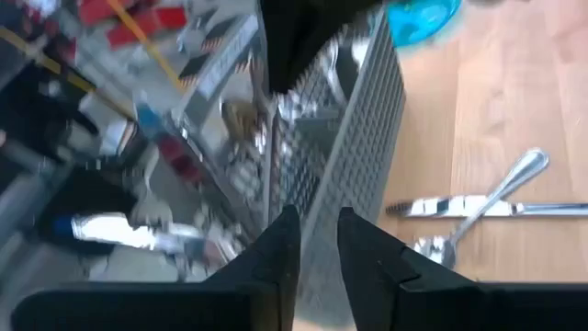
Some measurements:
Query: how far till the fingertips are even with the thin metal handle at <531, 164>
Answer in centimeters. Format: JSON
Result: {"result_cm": 16.3}
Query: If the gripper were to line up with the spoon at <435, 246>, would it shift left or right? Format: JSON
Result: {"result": "right"}
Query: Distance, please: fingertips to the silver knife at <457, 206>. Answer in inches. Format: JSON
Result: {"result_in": 8.9}
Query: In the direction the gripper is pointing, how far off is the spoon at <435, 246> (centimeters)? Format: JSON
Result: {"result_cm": 12.4}
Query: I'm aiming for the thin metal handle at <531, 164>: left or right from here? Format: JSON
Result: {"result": "right"}
